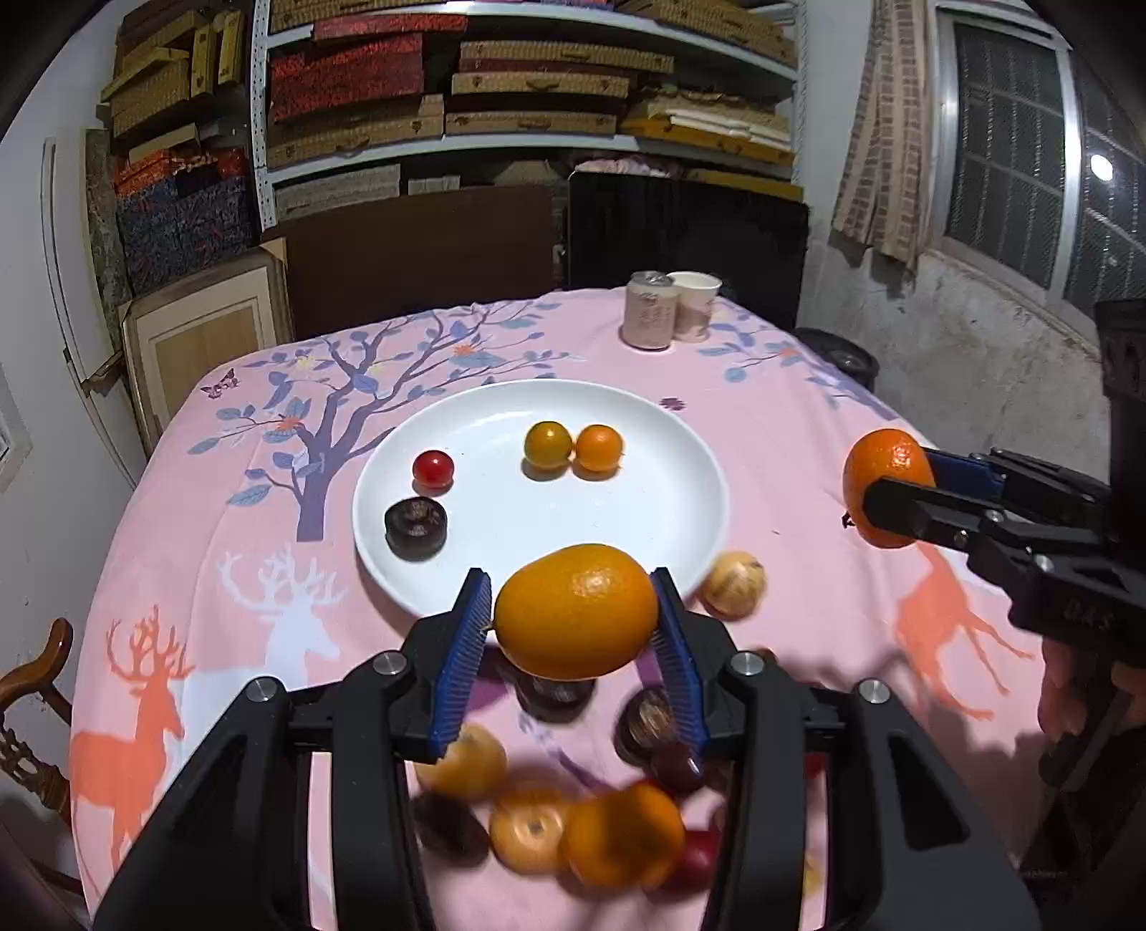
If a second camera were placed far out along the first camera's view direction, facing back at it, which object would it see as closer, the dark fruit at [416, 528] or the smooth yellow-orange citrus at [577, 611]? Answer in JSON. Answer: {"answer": "the dark fruit"}
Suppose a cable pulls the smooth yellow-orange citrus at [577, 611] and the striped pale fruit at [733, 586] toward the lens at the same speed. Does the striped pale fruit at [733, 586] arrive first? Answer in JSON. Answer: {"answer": "no"}
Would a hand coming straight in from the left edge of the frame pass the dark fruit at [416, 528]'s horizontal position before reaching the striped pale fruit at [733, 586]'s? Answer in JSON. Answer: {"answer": "yes"}
